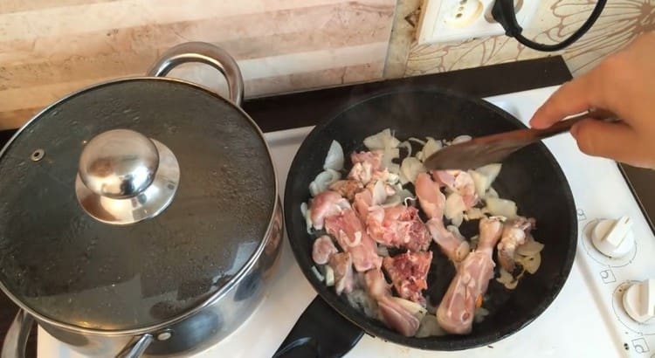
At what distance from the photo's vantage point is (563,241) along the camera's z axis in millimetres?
768

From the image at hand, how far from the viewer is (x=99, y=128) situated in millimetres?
637

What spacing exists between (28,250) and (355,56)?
502 mm

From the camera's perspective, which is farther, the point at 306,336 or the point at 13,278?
the point at 306,336

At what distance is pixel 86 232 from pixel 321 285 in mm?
265

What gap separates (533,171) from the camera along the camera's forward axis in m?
0.83

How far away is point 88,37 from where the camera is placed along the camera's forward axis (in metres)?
0.74

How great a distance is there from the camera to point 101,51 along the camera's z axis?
77 cm

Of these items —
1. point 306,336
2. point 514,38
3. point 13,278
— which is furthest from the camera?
point 514,38

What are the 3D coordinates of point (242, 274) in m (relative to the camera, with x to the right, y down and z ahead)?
(-0.08, 0.09, 0.60)

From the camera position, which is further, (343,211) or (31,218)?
(343,211)

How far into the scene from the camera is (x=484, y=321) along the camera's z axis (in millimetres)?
765

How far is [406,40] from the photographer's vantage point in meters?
0.88

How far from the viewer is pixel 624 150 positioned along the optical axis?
0.58 metres

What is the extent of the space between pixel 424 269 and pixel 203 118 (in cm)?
33

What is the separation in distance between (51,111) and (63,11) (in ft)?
0.43

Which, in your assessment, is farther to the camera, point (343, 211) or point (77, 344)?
point (343, 211)

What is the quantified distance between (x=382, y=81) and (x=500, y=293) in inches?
14.5

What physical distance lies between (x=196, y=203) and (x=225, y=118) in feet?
0.34

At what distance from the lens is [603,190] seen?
2.78 ft

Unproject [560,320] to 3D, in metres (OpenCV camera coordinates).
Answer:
(0.29, 0.18, 0.77)

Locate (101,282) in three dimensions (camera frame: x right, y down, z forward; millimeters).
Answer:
(-218, 100, 585)

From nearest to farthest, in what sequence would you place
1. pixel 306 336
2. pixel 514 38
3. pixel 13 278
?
pixel 13 278, pixel 306 336, pixel 514 38
